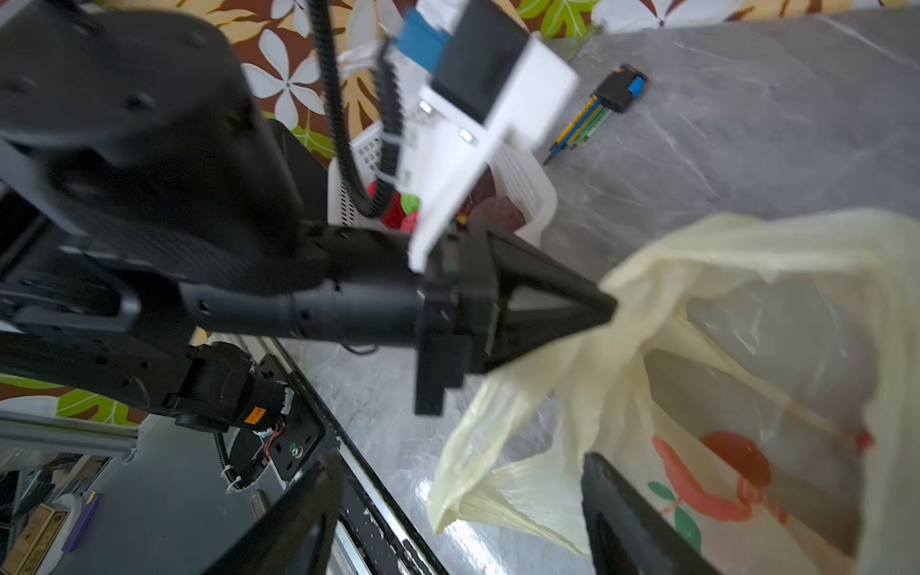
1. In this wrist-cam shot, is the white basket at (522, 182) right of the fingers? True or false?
True.
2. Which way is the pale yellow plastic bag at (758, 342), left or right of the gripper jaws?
Right.
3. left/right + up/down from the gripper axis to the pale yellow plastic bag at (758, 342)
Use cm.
Right by 24.9 cm, down by 7.0 cm.
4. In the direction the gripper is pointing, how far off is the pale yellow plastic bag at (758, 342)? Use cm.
16.0 cm.
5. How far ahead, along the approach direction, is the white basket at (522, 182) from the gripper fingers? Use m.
0.309 m.
